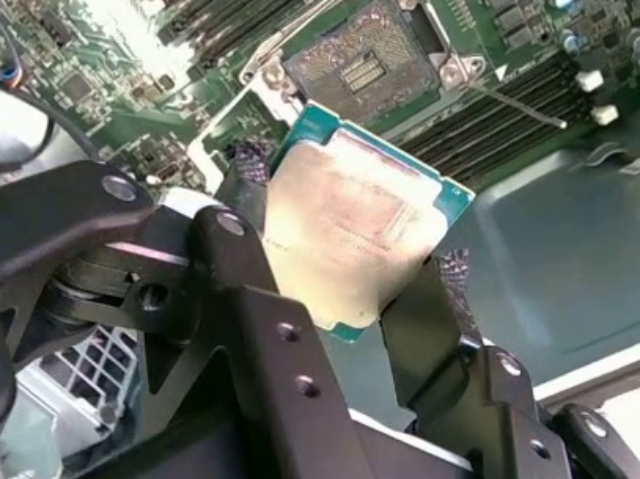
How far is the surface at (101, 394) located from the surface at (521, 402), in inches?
approximately 11.1 in
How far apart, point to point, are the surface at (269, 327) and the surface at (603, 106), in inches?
approximately 10.6 in
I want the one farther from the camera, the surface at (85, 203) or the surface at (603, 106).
the surface at (603, 106)
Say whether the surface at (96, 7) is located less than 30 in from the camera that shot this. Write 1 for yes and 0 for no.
1
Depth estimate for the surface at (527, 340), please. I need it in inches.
approximately 9.7 in
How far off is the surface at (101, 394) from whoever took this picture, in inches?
approximately 13.2 in
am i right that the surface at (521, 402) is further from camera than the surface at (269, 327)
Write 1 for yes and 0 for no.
1
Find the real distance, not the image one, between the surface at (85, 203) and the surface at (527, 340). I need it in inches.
approximately 7.8 in
